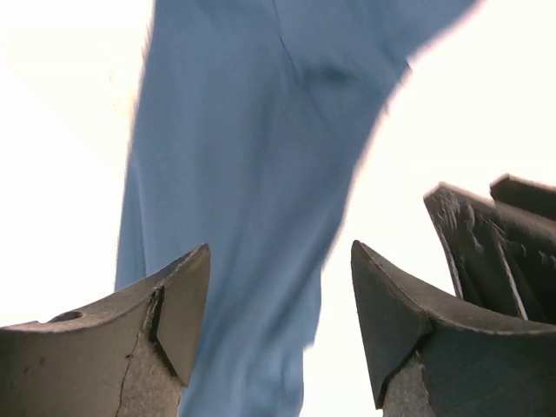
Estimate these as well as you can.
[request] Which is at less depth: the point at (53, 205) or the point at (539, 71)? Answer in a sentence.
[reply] The point at (53, 205) is nearer.
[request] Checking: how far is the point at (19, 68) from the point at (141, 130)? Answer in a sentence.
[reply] I'd say 0.092 metres.
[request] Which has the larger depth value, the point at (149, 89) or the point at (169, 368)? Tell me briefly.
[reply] the point at (149, 89)
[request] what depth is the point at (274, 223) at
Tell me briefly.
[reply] Roughly 0.318 metres.
